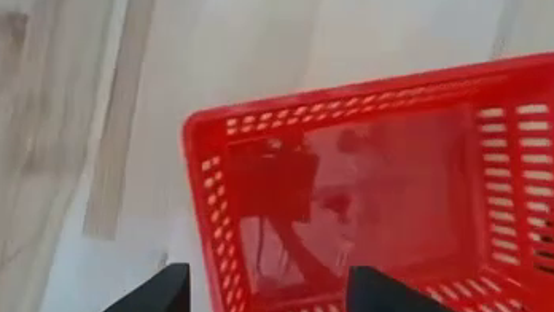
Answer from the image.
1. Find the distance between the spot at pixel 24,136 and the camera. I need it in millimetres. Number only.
250
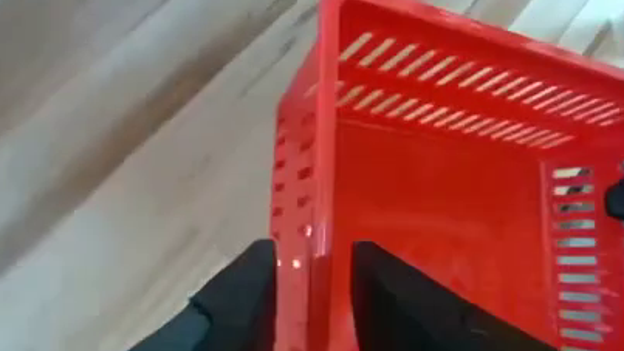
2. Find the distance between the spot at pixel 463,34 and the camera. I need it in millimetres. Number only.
143
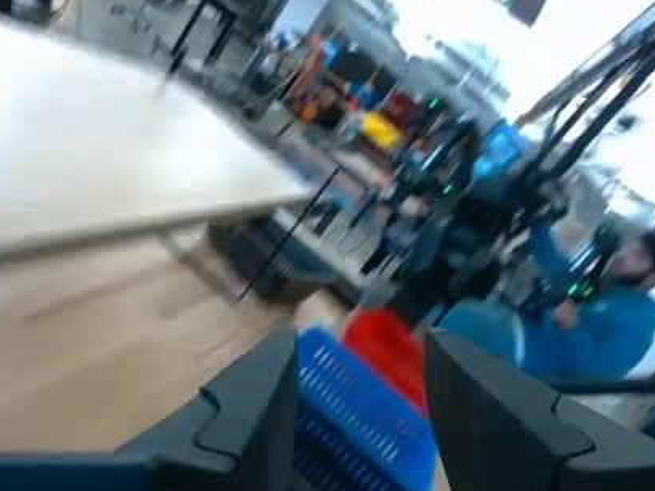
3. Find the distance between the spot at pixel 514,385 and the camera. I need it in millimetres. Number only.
77
